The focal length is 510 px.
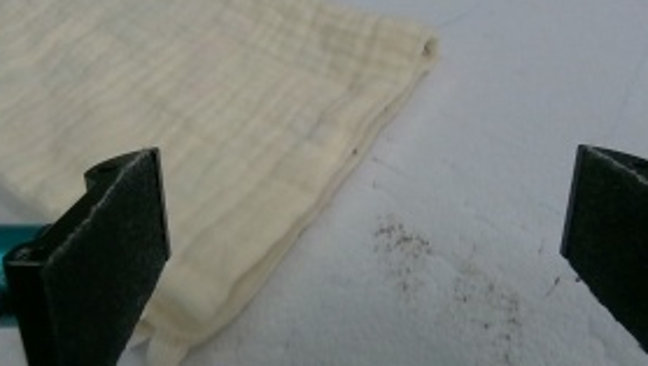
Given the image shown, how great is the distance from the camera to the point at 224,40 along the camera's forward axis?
0.21m

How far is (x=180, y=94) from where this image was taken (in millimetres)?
200

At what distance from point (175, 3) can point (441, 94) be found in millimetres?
128

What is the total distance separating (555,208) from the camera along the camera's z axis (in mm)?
162

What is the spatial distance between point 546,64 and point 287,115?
106 millimetres

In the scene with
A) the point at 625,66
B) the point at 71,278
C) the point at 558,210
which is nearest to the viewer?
the point at 71,278

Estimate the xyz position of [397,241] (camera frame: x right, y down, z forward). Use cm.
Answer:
(2.2, 1.8, 15.8)

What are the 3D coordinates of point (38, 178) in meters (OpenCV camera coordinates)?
(-0.098, -0.002, 0.170)

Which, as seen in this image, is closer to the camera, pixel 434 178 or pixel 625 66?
pixel 434 178

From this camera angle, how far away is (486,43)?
21.1 cm

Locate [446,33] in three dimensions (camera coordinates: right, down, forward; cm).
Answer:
(5.2, -6.4, 21.5)

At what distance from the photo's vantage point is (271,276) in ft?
0.50

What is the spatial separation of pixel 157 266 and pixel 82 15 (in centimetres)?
18.6

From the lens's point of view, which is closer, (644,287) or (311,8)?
(644,287)

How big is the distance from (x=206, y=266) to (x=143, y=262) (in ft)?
0.19

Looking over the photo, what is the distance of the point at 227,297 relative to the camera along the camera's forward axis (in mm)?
142

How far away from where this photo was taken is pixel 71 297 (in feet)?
0.22

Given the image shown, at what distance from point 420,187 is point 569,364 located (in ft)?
0.21

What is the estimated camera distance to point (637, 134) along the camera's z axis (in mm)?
179

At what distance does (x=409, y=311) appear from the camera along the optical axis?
145mm

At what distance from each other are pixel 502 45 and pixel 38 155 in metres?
0.19

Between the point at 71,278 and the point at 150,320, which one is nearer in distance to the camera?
the point at 71,278

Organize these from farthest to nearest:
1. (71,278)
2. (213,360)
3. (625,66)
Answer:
(625,66) → (213,360) → (71,278)
